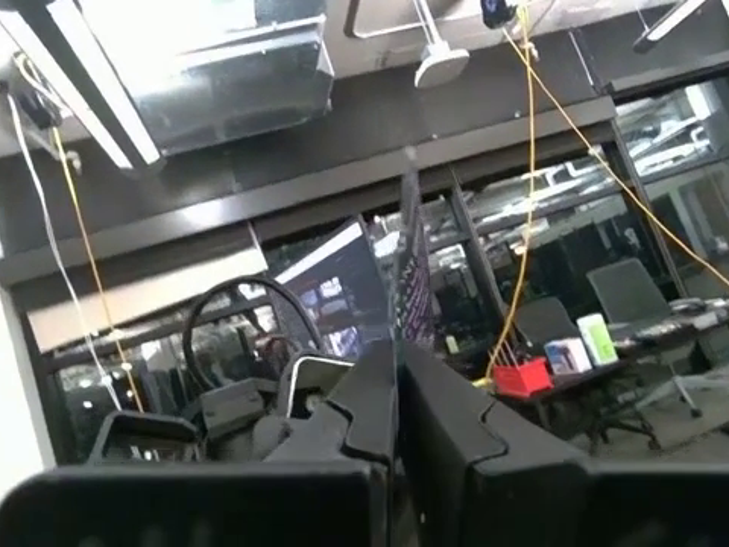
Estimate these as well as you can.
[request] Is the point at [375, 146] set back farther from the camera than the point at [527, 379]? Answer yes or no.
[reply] Yes.
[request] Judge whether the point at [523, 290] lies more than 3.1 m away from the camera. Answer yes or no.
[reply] Yes.
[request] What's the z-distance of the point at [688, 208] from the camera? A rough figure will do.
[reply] 4.4 m.
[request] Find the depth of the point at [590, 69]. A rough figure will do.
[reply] 4.2 m.
